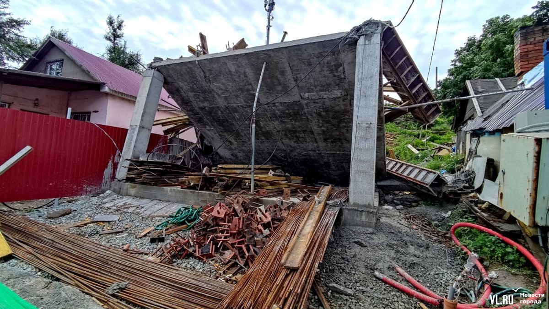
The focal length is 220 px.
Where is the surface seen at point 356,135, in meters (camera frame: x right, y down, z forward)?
(1.71, -0.40, 4.68)

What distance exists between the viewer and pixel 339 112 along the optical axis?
636 cm

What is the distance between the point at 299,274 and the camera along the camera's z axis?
228cm

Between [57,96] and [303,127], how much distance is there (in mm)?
12389

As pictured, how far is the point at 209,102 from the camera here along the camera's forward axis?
7.57 m

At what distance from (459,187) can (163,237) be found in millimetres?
7515

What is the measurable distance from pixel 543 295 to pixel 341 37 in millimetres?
5007

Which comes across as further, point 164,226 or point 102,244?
point 164,226

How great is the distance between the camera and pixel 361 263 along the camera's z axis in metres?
3.15

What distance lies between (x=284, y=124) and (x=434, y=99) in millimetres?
5567

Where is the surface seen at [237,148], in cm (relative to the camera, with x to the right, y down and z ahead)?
(-149, -24, 898)

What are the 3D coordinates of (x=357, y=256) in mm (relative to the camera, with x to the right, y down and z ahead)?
(1234, 1509, 3336)

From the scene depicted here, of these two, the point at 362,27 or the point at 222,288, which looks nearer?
the point at 222,288

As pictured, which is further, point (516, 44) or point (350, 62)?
point (516, 44)

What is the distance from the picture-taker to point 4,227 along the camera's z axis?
3.70m

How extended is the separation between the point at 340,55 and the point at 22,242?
6.67 m

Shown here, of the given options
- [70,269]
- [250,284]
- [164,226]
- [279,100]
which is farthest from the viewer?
[279,100]

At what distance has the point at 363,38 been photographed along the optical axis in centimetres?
486

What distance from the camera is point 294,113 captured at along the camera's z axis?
681 centimetres

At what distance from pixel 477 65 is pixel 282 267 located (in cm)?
1998

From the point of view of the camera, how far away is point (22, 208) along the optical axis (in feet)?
17.7

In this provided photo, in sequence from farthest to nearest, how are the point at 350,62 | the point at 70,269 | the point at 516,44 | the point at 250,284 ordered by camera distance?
1. the point at 516,44
2. the point at 350,62
3. the point at 70,269
4. the point at 250,284

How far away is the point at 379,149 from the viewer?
22.5ft
